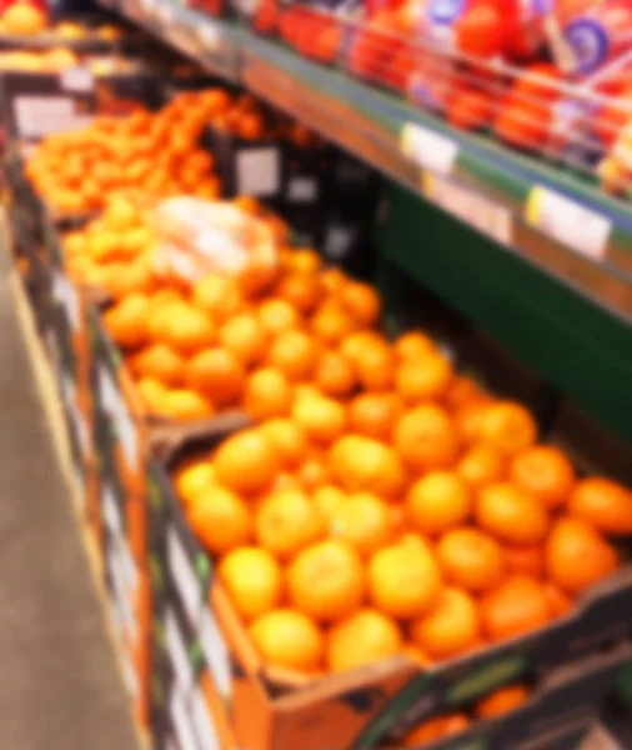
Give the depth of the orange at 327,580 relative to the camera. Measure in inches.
41.5 inches.

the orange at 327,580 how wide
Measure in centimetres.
7.3 centimetres.

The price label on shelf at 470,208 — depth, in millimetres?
1037 millimetres.

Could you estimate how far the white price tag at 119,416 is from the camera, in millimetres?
1390 millimetres.

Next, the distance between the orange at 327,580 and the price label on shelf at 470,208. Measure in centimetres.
36.6 centimetres.

